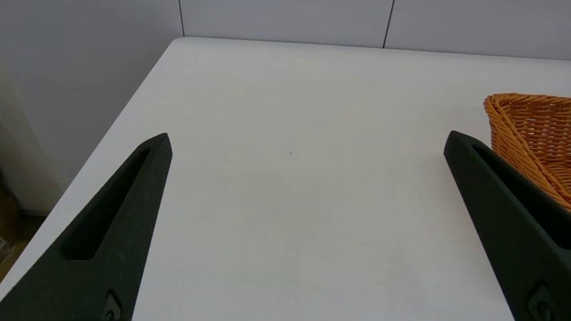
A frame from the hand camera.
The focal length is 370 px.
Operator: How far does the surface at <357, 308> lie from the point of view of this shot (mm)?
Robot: The surface at <357, 308> sits about 306 mm away.
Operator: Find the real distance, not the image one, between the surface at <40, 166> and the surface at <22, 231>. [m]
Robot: That's roughly 0.309 m.
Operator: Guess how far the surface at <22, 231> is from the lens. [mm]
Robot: The camera is 1070 mm from the surface at <22, 231>.
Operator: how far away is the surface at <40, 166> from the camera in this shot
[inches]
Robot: Approximately 35.5 in.
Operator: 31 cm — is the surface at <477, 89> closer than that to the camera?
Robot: no
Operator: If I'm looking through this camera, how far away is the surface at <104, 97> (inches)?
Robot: Depth: 29.7 in.
